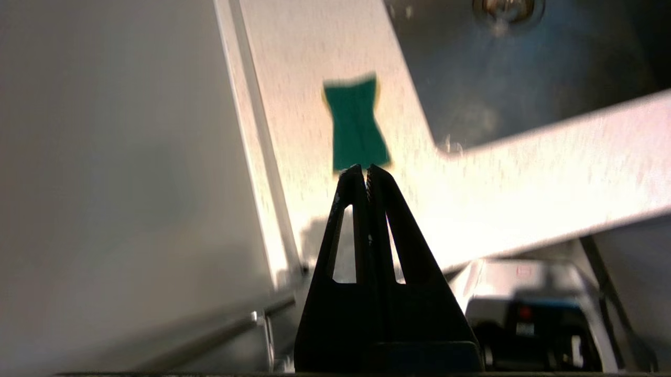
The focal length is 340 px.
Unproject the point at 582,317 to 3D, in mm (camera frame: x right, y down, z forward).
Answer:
(580, 294, 798)

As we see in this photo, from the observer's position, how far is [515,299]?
2.747ft

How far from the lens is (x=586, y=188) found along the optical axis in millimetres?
309

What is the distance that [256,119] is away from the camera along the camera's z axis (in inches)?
12.70

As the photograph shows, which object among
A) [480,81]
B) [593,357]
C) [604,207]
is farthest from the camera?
[593,357]

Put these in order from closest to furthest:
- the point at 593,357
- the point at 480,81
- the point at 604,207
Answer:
the point at 604,207 → the point at 480,81 → the point at 593,357

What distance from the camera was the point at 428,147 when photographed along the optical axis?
1.101 ft

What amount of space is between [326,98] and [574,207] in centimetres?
25.0

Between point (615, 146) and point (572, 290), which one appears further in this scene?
point (572, 290)

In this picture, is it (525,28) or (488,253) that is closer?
(488,253)

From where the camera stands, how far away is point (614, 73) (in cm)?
53.7

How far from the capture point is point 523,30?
0.57 m

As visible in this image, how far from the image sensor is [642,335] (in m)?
0.83

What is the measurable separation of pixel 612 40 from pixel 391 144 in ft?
1.61

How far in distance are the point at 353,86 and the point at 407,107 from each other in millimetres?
59

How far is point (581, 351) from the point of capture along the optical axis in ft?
2.55

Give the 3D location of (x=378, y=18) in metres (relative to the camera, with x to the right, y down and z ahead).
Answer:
(0.046, -0.191, 0.373)

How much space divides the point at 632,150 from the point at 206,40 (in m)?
0.40

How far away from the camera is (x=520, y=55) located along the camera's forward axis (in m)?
0.57

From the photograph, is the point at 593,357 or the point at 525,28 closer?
the point at 525,28

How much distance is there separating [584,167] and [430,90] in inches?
12.28

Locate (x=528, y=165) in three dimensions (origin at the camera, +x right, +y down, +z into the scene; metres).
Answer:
(0.181, -0.026, 0.320)

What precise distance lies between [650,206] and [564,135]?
9.4 cm
